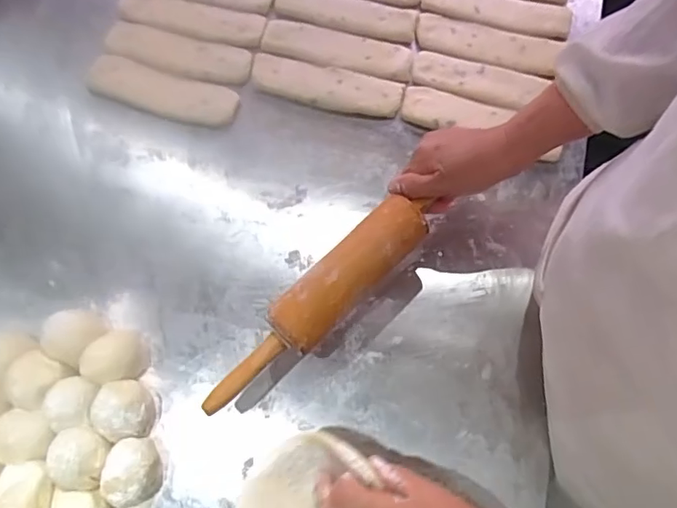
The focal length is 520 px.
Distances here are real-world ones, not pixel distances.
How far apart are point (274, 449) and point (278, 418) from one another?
0.095 ft

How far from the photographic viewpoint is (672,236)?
8.74 inches

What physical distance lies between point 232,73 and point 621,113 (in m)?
0.434

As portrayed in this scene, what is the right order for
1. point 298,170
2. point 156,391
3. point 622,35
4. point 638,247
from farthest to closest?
point 298,170 → point 156,391 → point 622,35 → point 638,247

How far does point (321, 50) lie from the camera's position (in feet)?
2.102

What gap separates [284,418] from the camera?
514 millimetres

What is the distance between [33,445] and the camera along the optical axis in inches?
18.61

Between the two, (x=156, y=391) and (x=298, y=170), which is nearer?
(x=156, y=391)

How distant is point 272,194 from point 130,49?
266mm

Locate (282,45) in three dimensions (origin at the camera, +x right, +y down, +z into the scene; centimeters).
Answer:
(-6.9, -25.7, 64.5)

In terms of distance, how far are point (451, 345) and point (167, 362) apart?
29.2cm

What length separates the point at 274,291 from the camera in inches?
21.84

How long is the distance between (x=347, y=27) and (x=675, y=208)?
523 millimetres

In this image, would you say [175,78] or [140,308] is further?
[175,78]

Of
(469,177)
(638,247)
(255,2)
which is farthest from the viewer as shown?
(255,2)

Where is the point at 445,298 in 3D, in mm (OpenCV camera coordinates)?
(112, 47, 549)

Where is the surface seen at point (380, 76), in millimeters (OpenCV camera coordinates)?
(51, -215, 634)

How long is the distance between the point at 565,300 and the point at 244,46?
1.589ft

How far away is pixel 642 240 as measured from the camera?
0.246 metres

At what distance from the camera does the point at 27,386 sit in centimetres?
47.7

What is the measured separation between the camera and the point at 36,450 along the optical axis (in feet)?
1.556

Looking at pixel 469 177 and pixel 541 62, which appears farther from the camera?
pixel 541 62

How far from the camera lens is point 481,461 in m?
0.495
